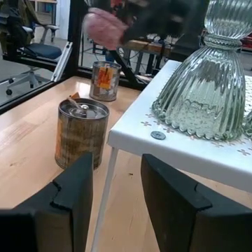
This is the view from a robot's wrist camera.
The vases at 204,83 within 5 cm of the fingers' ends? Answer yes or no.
No.
